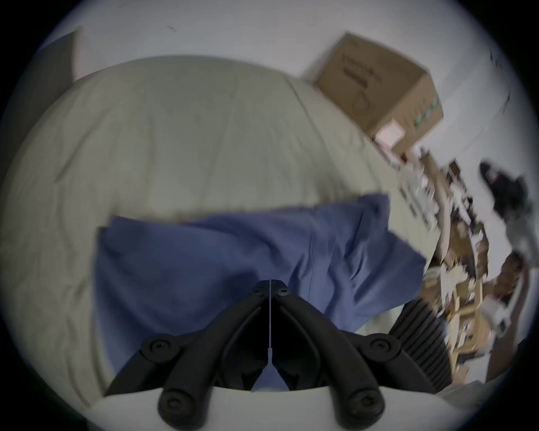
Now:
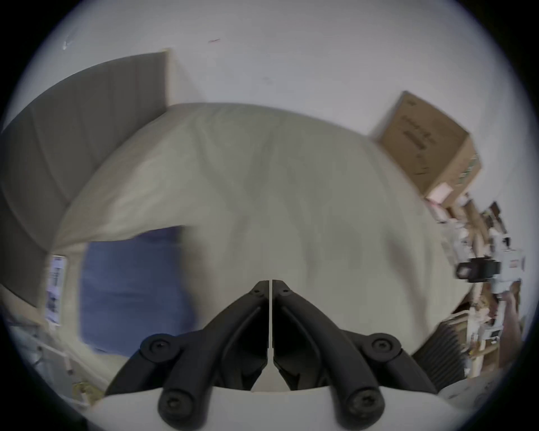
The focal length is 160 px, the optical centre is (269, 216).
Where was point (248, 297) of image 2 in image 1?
on the gripper
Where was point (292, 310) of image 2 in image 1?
on the gripper
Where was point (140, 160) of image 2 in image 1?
out of view
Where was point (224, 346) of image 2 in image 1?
on the gripper
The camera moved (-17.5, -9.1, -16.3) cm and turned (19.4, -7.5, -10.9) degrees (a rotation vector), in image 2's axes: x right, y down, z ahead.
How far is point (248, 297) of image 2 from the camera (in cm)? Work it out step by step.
Same point in image 1: it moves with the camera, so can't triangulate
Depth ≈ 8.5 cm
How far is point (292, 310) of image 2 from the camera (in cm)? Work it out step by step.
Same point in image 1: it moves with the camera, so can't triangulate
Depth ≈ 7.2 cm
